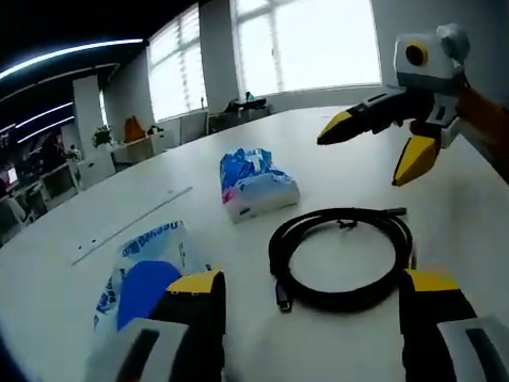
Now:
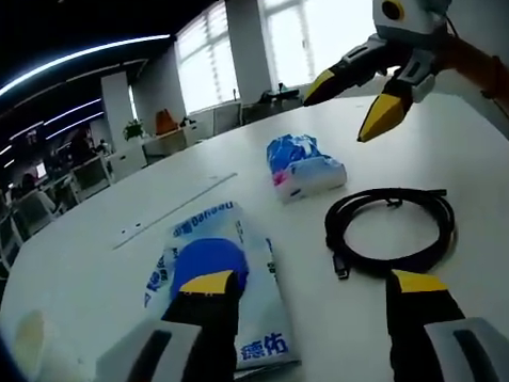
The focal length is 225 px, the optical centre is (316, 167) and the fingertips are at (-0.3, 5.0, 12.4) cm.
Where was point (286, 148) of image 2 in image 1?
[237, 164]
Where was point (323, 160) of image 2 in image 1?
[273, 177]
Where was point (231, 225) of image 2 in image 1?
[174, 247]
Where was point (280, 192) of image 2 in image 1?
[229, 210]
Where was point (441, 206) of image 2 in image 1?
[398, 228]
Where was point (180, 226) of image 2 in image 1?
[128, 246]
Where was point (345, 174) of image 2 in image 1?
[297, 191]
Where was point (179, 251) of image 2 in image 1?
[126, 272]
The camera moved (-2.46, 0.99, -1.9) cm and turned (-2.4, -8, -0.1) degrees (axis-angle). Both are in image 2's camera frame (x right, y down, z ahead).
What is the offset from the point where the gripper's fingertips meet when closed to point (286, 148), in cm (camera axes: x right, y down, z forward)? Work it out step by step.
Match in image 1: (237, 164)
Lens distortion: too large to triangulate
Depth by eye ≈ 34.3 cm
Right of the camera = (x - centre x) × depth / focal length = (286 - 316) × 34.3 / 225 = -4.6 cm
Down from the camera = (y - centre y) × depth / focal length = (148 - 167) × 34.3 / 225 = -2.9 cm
From the fingertips = (right, down, depth) - fingertips = (-4.6, -2.9, 34.3) - (-0.3, 5.0, 12.4) = (-4.3, -7.9, 21.9) cm
Between the fingers? no
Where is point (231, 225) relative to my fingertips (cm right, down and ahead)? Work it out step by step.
Match in image 1: (174, 247)
Lens distortion: too large to triangulate
Depth by eye ≈ 22.9 cm
Right of the camera ≈ -9.4 cm
Down from the camera ≈ 6.4 cm
From the fingertips = (right, down, depth) - fingertips = (-9.4, 6.4, 22.9) - (-0.3, 5.0, 12.4) = (-9.1, 1.4, 10.5) cm
Between the fingers? no
